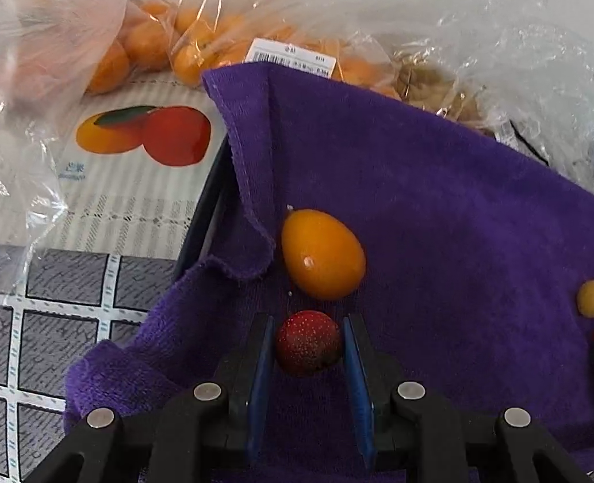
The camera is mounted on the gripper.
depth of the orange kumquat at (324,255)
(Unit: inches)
Roughly 5.4 in.
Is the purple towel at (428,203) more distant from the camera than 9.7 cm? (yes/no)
yes
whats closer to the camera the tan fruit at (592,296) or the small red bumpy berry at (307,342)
Looks like the small red bumpy berry.
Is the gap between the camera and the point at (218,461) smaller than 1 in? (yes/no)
no
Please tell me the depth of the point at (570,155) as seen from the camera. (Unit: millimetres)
About 292 mm.
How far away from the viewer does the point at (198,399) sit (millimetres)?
Maybe 74 mm.
